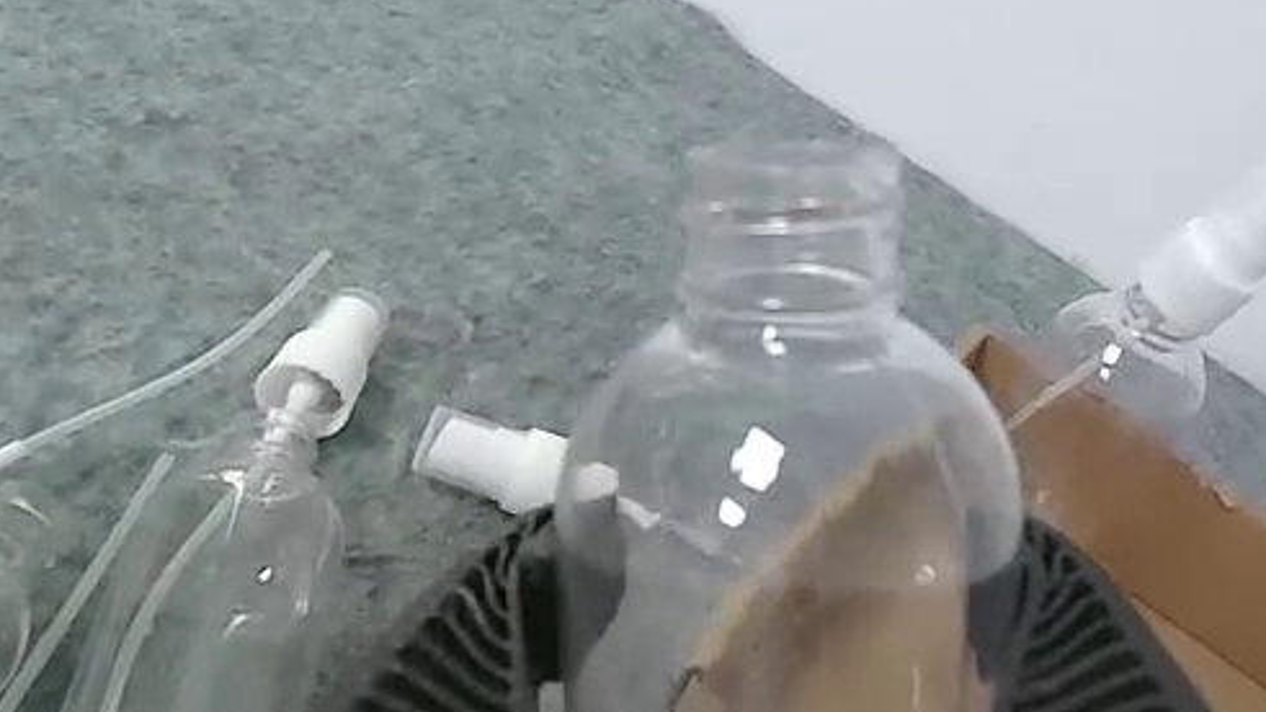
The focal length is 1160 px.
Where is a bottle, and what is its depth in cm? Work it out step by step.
Location: (207, 638)
Opposite edges: (112, 579), (319, 659)
Apparent span = sqrt((319 - 112)**2 + (659 - 579)**2) = 222 px
Physical span ~ 4.7 cm
Depth = focal length * physical span / apparent span = 1160 * 4.7 / 222 = 24.6 cm
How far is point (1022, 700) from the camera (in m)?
0.102
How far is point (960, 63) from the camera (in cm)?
47.7
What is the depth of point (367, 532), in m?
0.284
